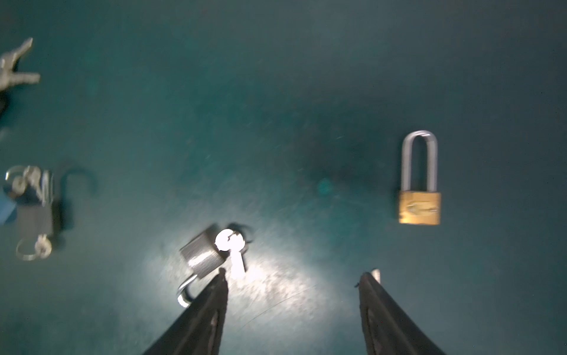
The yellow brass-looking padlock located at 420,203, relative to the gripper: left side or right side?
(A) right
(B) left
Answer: A
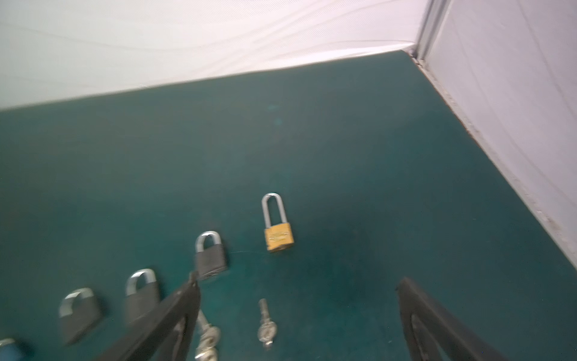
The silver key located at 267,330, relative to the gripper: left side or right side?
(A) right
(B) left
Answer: B
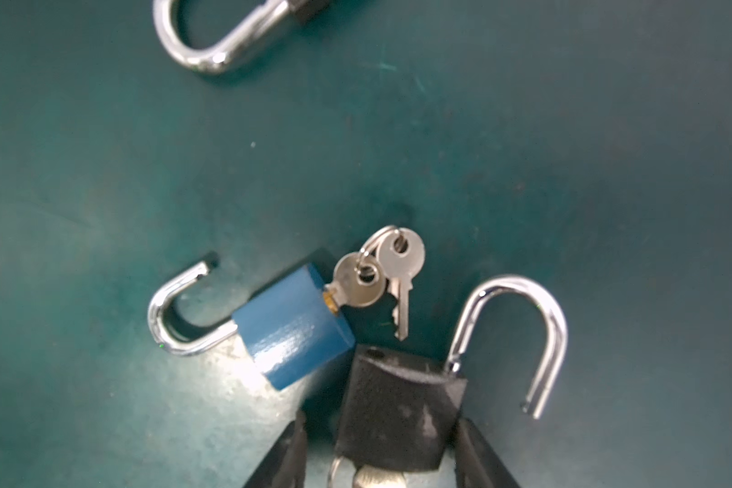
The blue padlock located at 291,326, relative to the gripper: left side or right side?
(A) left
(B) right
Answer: A
